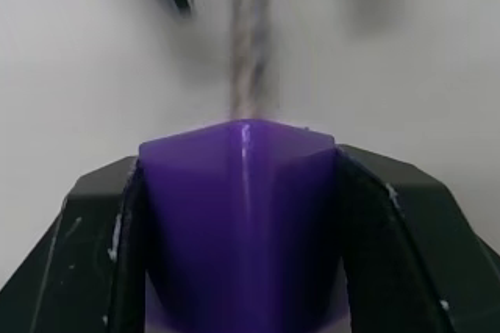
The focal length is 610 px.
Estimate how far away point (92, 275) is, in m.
0.07
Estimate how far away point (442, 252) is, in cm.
6.5
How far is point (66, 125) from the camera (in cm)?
10.7
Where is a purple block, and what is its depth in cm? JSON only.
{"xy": [244, 272], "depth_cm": 7.6}
